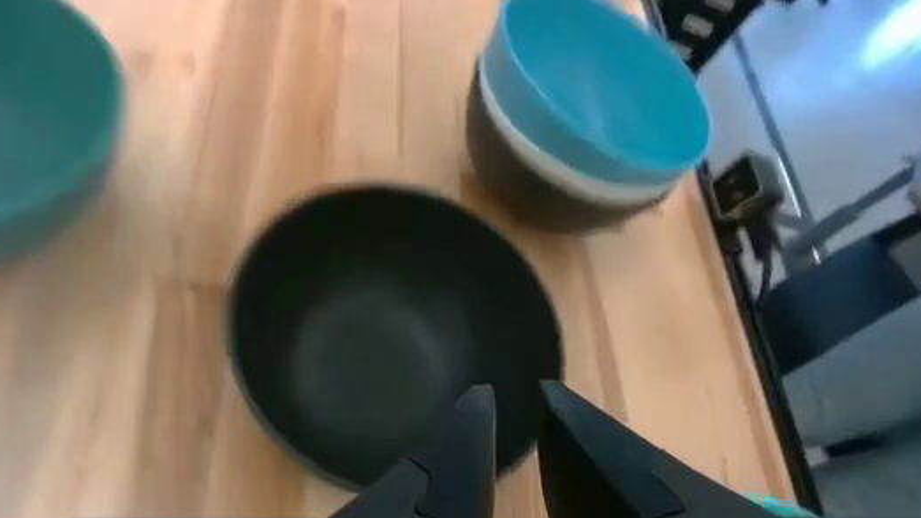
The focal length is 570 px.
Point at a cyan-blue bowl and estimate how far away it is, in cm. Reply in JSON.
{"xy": [592, 83], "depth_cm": 39.6}
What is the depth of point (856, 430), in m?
0.92
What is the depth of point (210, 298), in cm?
29.8
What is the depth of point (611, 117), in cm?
39.7
